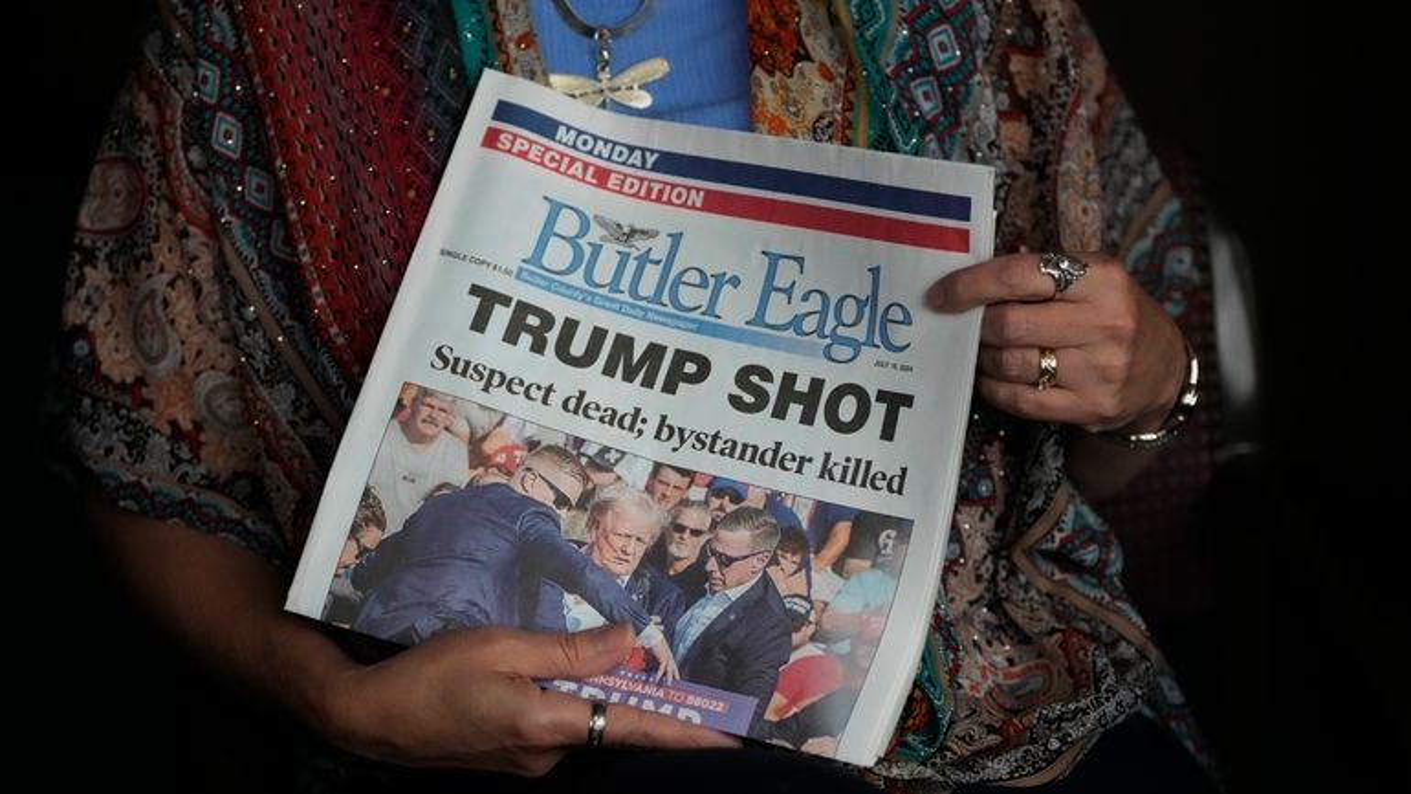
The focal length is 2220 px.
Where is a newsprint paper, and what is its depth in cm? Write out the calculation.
Pixel: (673, 409)
Opposite edges: (360, 398), (959, 431)
Apparent size = √((959 − 360)² + (431 − 398)²) = 600 px
Real size ≈ 28.2 cm
Depth = focal length × real size ÷ apparent size = 2220 × 28.2 ÷ 600 = 104.3 cm
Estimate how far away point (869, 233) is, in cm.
107.2
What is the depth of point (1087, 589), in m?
1.22
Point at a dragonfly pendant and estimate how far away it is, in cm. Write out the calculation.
Pixel: (612, 85)
Opposite edges: (556, 90), (669, 70)
Apparent size = √((669 − 556)² + (90 − 70)²) = 115 px
Real size ≈ 5.9 cm
Depth = focal length × real size ÷ apparent size = 2220 × 5.9 ÷ 115 = 113.9 cm
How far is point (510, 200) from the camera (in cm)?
107.2
